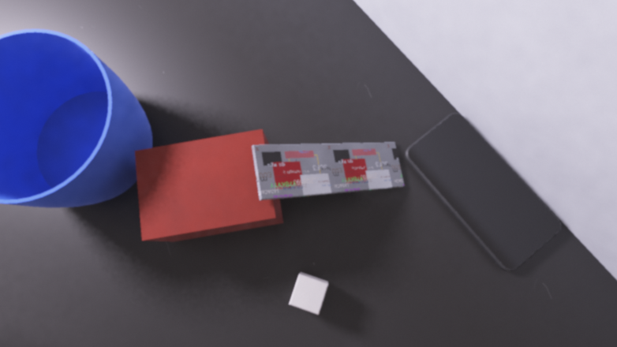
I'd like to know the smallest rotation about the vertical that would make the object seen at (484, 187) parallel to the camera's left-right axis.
52°
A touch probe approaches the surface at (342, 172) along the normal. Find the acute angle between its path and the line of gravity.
28°
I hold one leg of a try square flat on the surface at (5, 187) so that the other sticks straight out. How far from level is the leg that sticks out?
5°
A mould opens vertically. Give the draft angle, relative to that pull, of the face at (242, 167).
90°
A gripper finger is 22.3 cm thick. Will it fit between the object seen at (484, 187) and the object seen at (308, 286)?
no
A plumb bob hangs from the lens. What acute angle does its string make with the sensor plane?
78°
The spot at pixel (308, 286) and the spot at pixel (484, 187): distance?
18.9 cm
